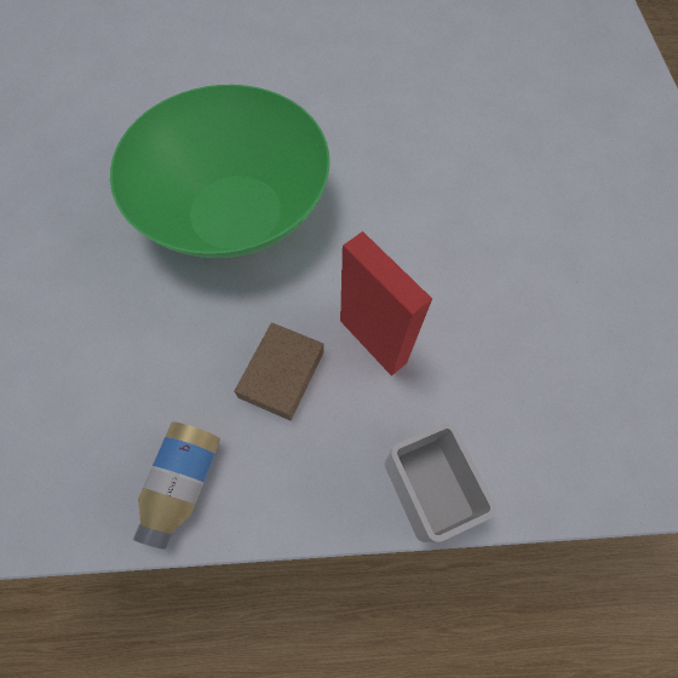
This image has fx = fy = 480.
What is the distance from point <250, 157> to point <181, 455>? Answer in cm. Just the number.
38
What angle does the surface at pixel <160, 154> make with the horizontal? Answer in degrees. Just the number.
55
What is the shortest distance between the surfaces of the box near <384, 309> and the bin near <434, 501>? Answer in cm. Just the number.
8
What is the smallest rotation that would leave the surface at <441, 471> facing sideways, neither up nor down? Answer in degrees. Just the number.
90
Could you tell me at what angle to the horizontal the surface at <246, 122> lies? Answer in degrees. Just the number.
55
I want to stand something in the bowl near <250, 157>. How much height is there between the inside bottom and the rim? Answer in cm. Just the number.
8
